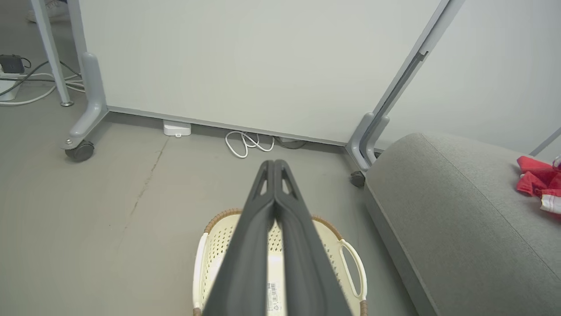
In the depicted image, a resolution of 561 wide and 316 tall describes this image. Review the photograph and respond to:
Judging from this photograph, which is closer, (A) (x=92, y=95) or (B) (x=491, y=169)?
(B) (x=491, y=169)

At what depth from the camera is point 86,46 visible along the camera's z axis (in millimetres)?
562

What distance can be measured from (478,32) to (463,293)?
798 millimetres

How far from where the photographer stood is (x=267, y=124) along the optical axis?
2.682 feet

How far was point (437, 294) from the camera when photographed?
16.63 inches

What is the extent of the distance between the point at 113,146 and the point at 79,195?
0.625 feet

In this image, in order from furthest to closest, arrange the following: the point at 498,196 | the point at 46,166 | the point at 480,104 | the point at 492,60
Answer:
the point at 480,104 > the point at 492,60 > the point at 46,166 > the point at 498,196

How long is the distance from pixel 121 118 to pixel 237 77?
466mm

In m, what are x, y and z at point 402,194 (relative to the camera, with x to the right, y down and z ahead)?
(0.315, 0.112, 0.555)

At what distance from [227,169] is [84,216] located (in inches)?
15.06

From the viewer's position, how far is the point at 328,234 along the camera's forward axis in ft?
1.543

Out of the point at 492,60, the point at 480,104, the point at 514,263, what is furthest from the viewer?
the point at 480,104

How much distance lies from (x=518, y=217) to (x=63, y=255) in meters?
0.880

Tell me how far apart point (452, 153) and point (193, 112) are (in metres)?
0.766

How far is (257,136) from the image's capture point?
2.970ft

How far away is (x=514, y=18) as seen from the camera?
2.164 ft

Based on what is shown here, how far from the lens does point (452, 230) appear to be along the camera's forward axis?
0.424 meters

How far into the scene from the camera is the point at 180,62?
2.056 feet

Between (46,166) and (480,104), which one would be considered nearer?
(46,166)

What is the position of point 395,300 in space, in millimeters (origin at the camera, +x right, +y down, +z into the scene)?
(298, 390, 546)

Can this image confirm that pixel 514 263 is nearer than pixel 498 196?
Yes

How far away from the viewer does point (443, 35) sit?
681 mm

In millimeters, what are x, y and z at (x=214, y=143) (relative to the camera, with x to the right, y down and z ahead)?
(-252, -30, 804)
